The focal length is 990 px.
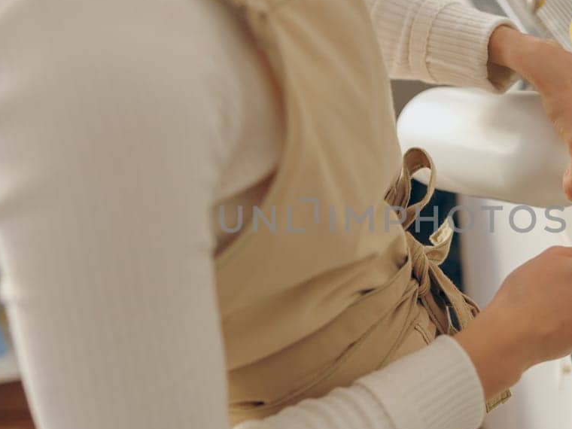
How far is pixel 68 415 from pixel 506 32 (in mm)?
570

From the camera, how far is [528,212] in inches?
52.9

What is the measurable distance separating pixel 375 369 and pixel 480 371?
10 centimetres

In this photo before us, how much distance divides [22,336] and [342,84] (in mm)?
261

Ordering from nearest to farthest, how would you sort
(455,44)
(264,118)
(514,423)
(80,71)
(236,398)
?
(80,71)
(264,118)
(236,398)
(455,44)
(514,423)

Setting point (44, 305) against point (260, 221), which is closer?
point (44, 305)

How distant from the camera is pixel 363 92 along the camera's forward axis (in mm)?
650

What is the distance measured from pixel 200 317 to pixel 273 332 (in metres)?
0.18

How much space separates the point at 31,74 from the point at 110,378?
143 millimetres

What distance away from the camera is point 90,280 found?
1.49ft

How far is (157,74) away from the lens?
1.51ft

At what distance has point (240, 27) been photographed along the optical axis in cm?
56

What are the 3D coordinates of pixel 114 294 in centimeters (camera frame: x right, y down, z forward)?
(-8, 4, 46)

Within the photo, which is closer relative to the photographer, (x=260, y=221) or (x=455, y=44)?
(x=260, y=221)

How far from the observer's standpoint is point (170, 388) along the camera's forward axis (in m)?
0.48

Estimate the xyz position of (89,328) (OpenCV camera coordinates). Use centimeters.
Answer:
(-9, 5, 47)

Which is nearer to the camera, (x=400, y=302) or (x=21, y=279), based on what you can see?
(x=21, y=279)

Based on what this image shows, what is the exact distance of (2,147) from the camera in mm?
443

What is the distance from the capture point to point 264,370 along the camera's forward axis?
698mm

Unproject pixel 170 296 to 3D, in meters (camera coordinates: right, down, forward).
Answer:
(-0.05, 0.04, 0.47)

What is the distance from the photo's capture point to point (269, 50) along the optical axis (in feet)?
1.81

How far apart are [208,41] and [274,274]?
0.16 m

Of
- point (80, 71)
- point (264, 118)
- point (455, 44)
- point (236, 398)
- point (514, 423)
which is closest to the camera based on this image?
point (80, 71)
